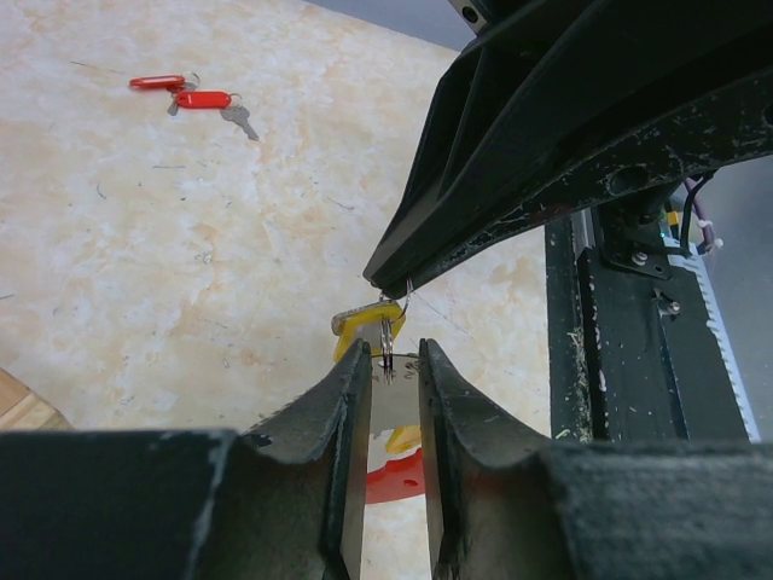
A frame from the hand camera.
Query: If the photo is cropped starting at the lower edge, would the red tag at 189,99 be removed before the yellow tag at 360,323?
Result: no
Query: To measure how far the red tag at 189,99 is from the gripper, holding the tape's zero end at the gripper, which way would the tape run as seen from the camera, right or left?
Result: left
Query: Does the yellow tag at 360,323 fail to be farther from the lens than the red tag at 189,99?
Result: yes
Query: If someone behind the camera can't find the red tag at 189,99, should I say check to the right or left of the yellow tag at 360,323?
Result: left
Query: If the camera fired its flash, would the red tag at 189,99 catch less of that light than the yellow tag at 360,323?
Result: yes
